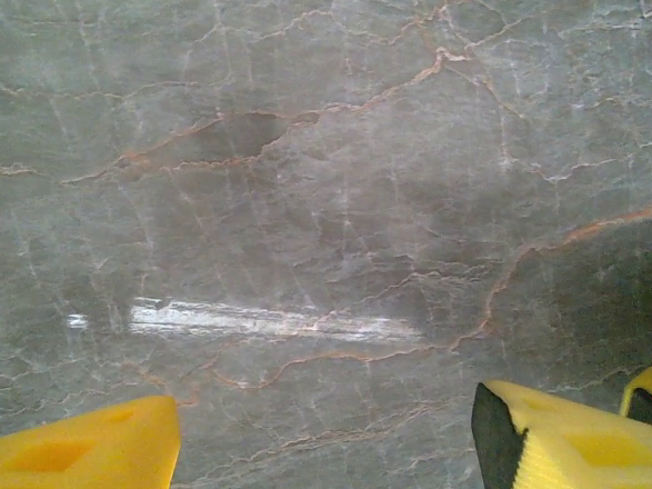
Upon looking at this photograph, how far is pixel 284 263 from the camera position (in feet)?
0.59

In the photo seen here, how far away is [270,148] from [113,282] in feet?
0.26

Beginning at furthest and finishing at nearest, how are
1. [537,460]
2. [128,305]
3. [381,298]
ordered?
[381,298]
[128,305]
[537,460]

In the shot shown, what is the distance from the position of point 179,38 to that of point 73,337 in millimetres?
121

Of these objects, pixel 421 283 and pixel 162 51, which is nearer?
pixel 162 51

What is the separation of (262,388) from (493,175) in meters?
0.14

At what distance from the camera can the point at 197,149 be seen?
0.16 metres

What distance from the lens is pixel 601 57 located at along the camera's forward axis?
7.30 inches

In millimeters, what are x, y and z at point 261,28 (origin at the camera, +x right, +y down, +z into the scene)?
(-23, -78, 157)

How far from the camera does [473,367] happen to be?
0.21 metres

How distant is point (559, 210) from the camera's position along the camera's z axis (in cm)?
20.0

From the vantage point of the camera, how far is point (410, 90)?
6.81 inches

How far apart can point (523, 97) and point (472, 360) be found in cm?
12.1

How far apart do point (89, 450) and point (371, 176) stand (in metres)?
0.14

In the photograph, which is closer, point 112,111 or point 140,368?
point 112,111

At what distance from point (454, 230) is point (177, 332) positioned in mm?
126

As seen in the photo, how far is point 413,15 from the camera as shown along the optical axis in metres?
0.17

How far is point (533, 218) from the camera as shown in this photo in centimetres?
19.8

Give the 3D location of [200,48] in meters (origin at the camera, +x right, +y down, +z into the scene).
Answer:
(-0.045, -0.070, 0.154)

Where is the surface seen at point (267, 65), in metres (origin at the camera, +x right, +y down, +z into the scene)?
(-0.022, -0.066, 0.160)

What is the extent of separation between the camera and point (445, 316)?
20.2cm

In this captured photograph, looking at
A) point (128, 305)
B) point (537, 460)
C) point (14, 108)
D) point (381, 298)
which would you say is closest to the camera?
point (537, 460)
